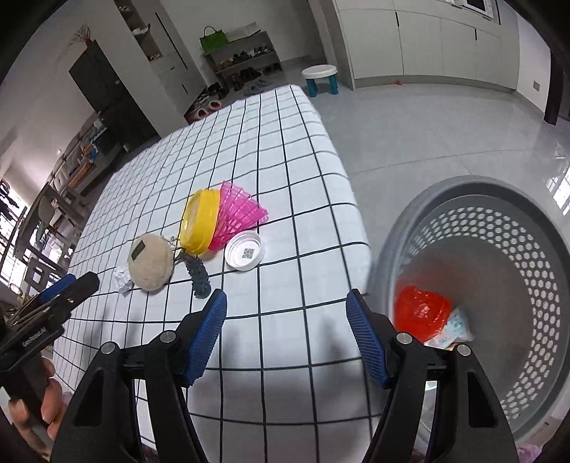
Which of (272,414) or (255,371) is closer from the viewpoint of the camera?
(272,414)

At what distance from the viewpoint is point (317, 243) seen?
19.5 cm

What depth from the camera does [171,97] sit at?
1485 millimetres

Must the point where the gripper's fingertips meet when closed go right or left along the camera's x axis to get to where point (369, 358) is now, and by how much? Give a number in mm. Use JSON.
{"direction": "right", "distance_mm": 33}

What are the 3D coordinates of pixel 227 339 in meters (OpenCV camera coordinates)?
(-0.051, 0.084, 0.173)

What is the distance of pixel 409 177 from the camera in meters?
0.742

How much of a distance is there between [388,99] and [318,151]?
51.87 inches

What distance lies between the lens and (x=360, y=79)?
3.902ft

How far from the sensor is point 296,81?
1651 mm

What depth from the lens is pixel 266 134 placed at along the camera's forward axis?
1.083 ft

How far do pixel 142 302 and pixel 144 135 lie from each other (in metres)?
2.968

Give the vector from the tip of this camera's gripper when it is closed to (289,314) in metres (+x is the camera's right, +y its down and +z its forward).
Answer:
(0.002, 0.021, 0.041)

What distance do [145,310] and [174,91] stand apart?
2202 millimetres

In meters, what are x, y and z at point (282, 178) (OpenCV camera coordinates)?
(-0.004, -0.078, 0.256)

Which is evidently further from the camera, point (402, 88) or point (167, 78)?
point (167, 78)

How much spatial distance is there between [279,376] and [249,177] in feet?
0.763

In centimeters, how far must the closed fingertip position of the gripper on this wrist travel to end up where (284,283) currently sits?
5.6

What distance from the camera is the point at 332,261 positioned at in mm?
182

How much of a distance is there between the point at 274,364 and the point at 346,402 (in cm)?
6.3

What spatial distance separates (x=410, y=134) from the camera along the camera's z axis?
0.869 meters

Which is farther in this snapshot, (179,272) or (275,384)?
(179,272)

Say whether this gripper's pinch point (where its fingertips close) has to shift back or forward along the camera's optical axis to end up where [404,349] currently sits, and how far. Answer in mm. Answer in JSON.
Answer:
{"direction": "back", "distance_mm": 64}

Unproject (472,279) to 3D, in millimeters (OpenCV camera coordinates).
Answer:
(276, 53, 233)

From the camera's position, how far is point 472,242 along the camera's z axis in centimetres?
20.7

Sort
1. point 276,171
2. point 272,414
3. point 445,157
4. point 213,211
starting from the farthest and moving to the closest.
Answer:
point 445,157, point 276,171, point 213,211, point 272,414

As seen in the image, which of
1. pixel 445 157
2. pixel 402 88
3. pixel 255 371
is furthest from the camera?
pixel 402 88

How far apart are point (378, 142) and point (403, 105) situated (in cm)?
50.3
